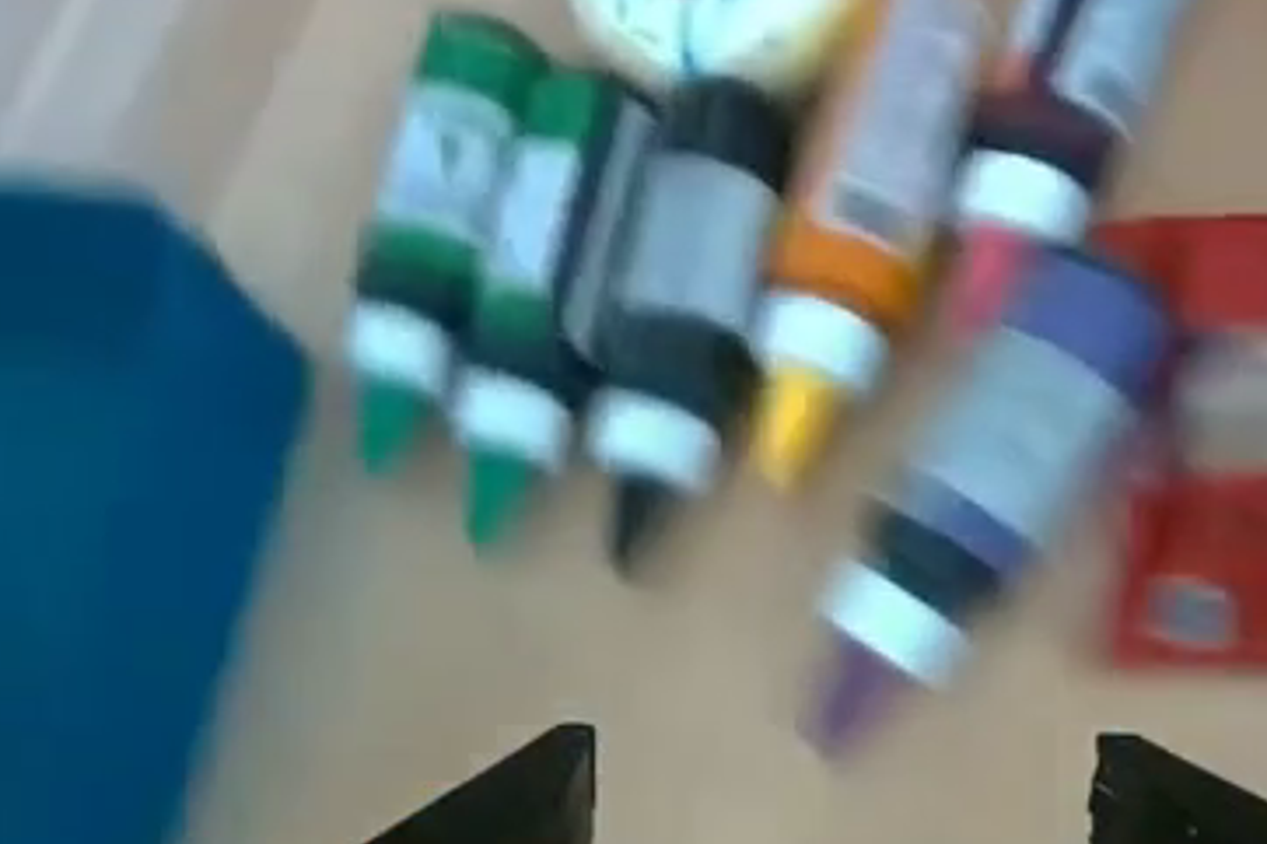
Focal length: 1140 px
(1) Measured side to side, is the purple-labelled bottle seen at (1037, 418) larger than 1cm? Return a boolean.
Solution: true
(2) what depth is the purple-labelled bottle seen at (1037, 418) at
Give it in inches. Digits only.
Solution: 9.2
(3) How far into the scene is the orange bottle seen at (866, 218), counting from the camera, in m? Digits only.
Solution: 0.254
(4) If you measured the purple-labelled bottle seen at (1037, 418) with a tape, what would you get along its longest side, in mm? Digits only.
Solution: 122
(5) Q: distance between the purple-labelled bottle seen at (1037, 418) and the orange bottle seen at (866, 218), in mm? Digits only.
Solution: 61
